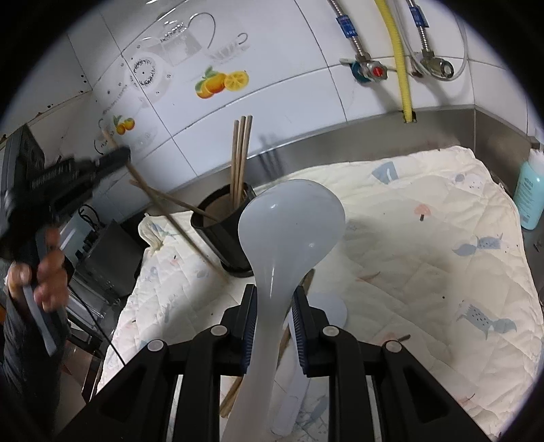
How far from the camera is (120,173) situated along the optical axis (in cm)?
42.4

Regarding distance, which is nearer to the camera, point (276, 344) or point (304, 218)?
point (276, 344)

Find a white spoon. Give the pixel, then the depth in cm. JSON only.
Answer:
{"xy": [289, 231], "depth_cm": 13.7}

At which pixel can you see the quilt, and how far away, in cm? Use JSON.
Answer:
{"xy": [442, 272], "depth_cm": 18.5}

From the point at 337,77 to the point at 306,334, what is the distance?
1.219ft

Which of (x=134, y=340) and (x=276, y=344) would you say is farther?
(x=134, y=340)

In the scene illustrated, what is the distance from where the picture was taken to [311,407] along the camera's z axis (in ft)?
0.505

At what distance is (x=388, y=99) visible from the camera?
274mm

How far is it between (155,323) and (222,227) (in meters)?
0.247

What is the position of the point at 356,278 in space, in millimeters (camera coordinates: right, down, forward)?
(104, 54, 241)

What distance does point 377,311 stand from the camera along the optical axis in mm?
199

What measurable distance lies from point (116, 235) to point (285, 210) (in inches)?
20.12

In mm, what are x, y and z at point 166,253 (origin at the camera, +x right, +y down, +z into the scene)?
(-268, 46, 479)

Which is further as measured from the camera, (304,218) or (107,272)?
(107,272)

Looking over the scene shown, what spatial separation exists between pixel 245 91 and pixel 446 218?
381 mm

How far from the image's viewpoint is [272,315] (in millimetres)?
117

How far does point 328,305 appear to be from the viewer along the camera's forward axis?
232 mm

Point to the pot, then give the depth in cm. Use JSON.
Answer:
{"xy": [221, 235], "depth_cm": 26.5}

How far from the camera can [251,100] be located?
311mm

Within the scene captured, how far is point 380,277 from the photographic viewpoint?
0.740 ft
